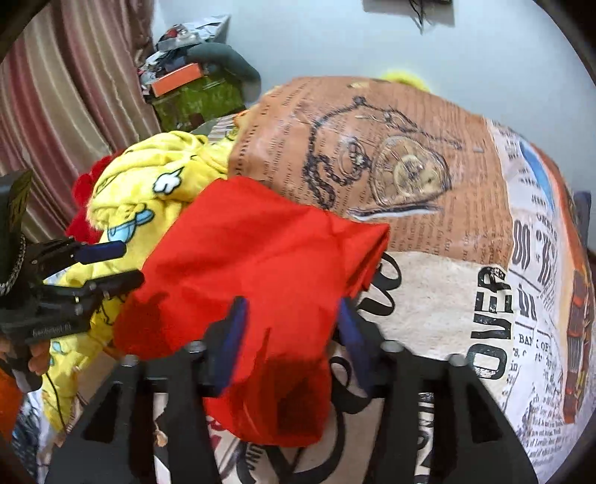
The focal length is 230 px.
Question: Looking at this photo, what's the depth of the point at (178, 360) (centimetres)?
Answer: Estimated at 6.7 centimetres.

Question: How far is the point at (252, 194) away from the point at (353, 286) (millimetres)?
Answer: Estimated: 154 millimetres.

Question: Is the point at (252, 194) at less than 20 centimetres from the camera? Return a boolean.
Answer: False

